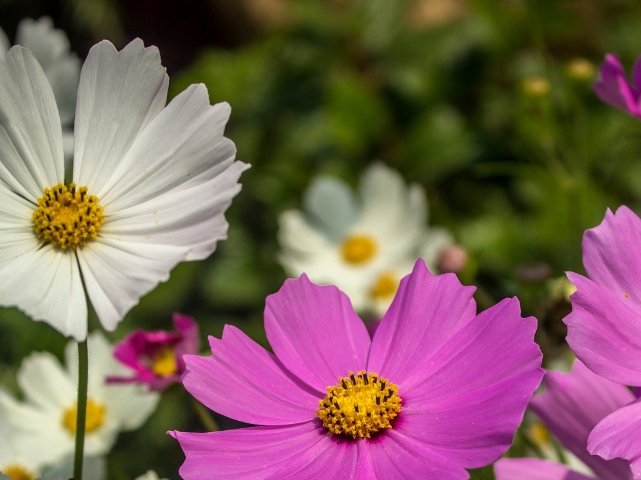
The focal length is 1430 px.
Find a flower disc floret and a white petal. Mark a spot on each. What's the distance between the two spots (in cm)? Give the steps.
Flower disc floret: pixel (360, 406), depth ≈ 27.5 cm
White petal: pixel (8, 118), depth ≈ 27.8 cm
Difference across the image ≈ 8.9 cm
Depth difference = 27.8 − 27.5 = 0.3 cm
Straight-line distance = √(difference across the image² + depth difference²) = √(8.9² + 0.3²) = 8.9 cm
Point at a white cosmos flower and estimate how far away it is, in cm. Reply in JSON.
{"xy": [81, 209], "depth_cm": 28.0}
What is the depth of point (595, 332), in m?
0.261
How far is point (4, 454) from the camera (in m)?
0.368
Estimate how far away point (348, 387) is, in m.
0.278
